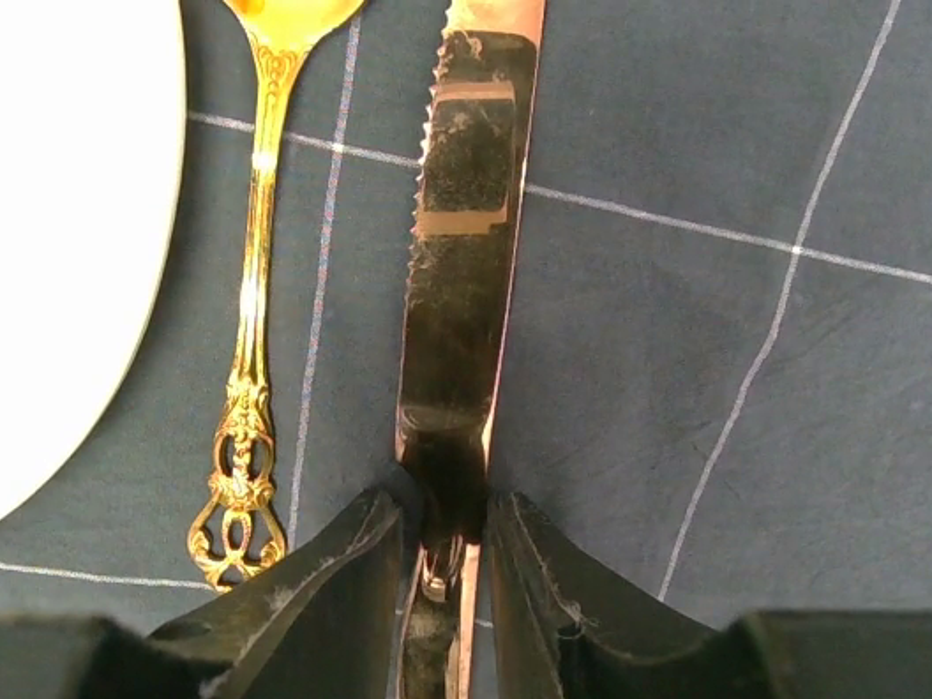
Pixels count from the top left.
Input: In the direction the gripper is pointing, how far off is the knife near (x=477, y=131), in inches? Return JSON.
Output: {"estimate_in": 1.3}
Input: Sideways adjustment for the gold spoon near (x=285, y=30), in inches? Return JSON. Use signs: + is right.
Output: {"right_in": -1.0}
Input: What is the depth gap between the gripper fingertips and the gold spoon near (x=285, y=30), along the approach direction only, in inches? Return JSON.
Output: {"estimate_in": 1.5}
